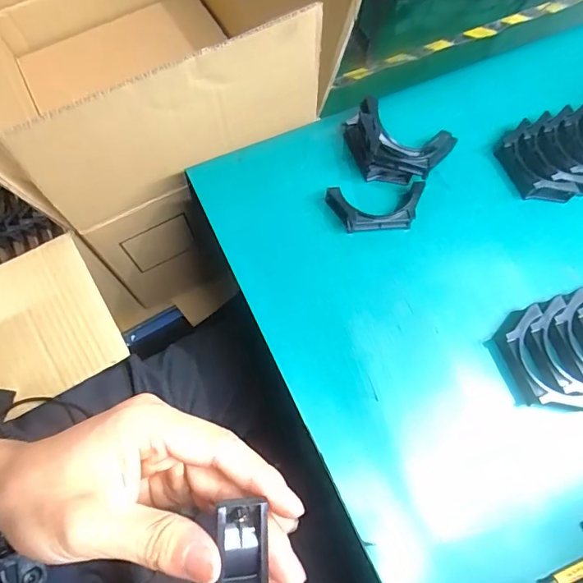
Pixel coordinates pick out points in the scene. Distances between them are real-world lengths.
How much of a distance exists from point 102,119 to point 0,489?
1.028ft

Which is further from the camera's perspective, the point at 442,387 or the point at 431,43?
the point at 431,43

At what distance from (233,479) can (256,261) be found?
269 millimetres

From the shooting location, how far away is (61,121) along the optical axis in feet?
1.257

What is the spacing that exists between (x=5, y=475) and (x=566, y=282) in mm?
443

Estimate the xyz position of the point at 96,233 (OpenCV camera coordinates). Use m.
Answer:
(-0.222, -0.066, 0.527)

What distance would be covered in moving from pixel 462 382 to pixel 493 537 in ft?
0.385

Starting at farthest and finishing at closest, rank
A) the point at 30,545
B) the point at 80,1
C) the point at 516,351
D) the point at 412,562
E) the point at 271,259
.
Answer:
1. the point at 80,1
2. the point at 271,259
3. the point at 516,351
4. the point at 412,562
5. the point at 30,545

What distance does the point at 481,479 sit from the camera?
367 millimetres

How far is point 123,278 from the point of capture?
633mm

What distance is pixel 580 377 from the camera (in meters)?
0.375

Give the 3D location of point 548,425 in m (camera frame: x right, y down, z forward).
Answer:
(0.211, 0.110, 0.379)

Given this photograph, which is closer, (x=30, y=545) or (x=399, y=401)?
(x=30, y=545)

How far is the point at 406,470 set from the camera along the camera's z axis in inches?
14.52

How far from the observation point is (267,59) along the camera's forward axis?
17.27 inches

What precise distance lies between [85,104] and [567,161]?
45.2 centimetres

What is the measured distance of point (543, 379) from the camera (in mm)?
375

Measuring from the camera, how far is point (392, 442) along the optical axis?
1.234ft

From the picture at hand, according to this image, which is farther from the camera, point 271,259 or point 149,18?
point 149,18

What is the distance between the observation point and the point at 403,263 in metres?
0.432

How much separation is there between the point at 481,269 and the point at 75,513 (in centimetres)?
37.7

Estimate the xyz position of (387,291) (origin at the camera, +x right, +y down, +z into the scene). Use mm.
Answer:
(88, 0, 425)

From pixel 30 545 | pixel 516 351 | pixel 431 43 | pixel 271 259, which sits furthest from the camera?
pixel 431 43
